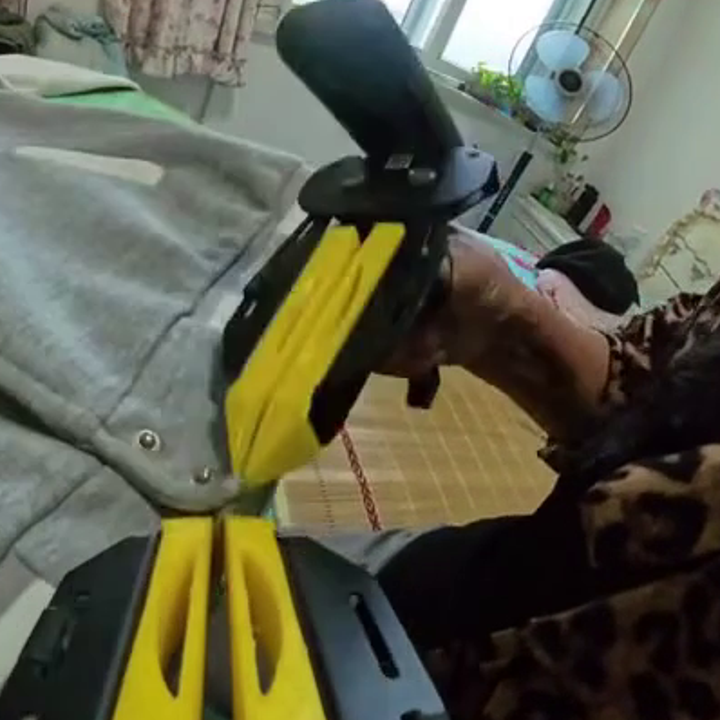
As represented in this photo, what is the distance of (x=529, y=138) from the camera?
268.6cm

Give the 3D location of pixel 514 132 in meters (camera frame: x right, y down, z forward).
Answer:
(0.859, -1.220, 2.677)

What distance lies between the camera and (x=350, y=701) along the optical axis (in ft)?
0.22

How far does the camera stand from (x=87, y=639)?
67 mm

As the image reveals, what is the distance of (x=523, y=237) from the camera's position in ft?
9.01

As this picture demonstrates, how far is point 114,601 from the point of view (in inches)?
3.02

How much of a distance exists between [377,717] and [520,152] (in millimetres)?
3005

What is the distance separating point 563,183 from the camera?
10.252ft

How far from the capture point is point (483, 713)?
0.892ft

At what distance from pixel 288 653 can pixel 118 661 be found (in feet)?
0.10

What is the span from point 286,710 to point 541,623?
26.9 cm

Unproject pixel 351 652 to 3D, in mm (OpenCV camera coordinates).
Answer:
(1, 48, 77)

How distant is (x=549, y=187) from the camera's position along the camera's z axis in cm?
314.5

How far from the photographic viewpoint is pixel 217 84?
208.3 centimetres

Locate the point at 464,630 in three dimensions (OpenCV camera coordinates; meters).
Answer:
(0.085, 0.185, 0.337)
